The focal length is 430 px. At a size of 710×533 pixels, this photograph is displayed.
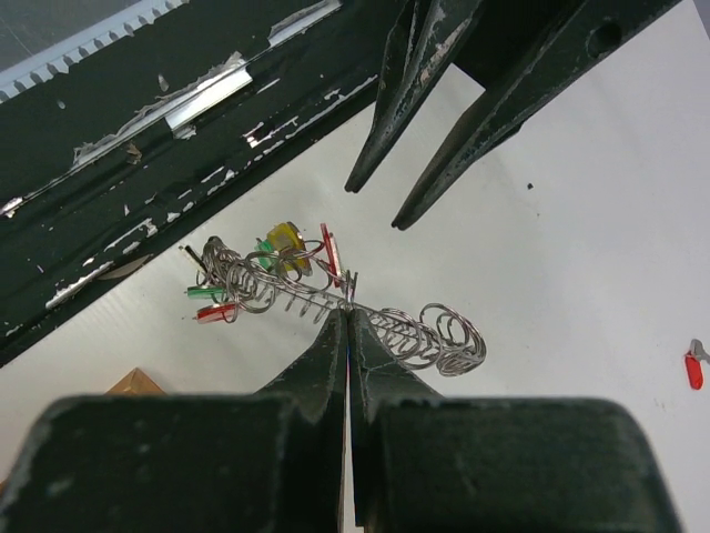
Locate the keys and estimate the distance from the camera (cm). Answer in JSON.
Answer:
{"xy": [213, 314], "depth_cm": 30.6}

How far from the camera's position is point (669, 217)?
491mm

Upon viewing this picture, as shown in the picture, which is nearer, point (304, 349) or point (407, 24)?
point (407, 24)

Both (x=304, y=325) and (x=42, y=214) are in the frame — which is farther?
(x=304, y=325)

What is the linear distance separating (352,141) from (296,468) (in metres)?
0.330

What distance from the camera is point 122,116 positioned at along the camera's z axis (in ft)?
0.927

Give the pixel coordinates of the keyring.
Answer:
(334, 293)

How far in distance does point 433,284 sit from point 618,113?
0.962 feet

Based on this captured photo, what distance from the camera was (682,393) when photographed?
1.646ft

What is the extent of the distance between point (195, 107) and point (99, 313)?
0.506 ft

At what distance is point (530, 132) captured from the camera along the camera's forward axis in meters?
0.416

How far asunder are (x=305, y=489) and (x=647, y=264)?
0.542 metres

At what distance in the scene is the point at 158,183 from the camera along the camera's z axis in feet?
0.962

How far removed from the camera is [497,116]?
132 millimetres

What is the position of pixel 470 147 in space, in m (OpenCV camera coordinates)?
(0.037, -0.038, 0.137)

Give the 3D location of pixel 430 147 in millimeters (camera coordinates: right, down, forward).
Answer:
(66, -105, 375)

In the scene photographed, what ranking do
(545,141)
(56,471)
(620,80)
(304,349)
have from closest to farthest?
(56,471) → (304,349) → (545,141) → (620,80)

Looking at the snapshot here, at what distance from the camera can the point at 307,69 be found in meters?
0.331

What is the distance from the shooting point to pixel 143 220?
0.290 m
